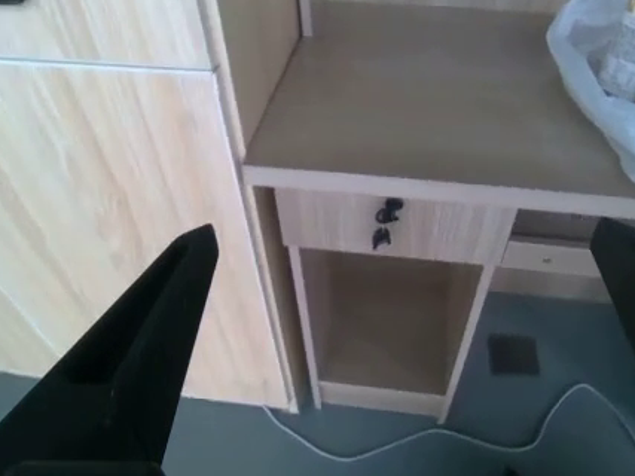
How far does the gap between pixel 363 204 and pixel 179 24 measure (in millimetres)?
237

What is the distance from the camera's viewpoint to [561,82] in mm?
590

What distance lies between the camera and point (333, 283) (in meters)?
0.91

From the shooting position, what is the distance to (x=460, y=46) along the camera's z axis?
65.0cm

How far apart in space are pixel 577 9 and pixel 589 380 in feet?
2.33

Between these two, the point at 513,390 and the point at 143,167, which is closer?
the point at 143,167

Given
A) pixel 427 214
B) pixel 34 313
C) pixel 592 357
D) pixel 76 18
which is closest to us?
pixel 76 18

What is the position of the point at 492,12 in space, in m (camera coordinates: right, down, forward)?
(0.255, -0.327, 0.713)

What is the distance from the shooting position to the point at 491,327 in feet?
3.36

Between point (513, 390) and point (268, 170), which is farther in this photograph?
point (513, 390)

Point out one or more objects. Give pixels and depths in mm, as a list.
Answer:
- open cubby (387,325): 933 mm

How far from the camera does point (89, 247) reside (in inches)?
24.93

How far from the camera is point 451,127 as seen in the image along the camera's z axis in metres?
0.54

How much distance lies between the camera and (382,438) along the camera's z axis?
896 millimetres

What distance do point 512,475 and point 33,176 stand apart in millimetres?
859

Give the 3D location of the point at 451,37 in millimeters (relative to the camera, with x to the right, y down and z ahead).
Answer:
(180, -269, 665)

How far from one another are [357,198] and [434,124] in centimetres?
12.3

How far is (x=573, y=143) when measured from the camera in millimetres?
512
